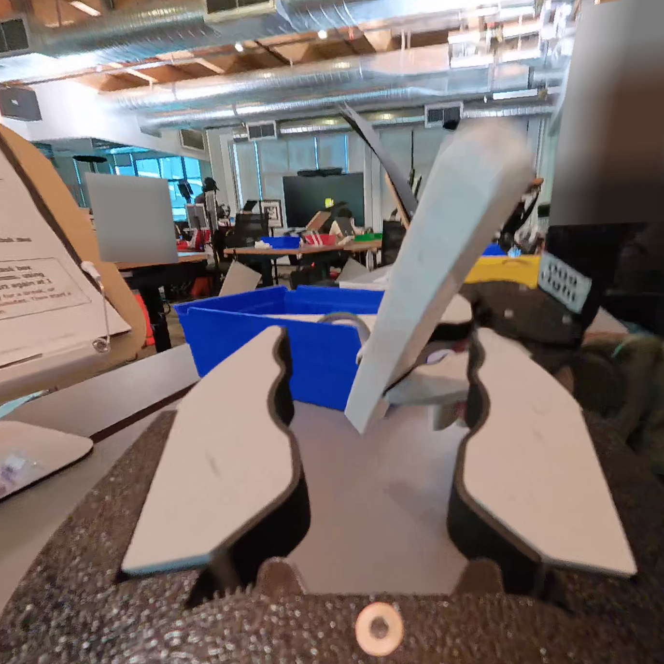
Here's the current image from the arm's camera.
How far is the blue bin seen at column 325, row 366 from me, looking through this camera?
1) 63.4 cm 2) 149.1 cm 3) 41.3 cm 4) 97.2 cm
3
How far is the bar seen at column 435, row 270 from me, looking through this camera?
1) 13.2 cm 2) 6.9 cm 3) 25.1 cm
1
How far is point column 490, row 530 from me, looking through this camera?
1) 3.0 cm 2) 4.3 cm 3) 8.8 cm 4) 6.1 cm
4
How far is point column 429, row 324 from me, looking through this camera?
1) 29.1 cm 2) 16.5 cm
2
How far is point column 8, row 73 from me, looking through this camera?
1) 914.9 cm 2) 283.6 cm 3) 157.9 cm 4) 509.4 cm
4
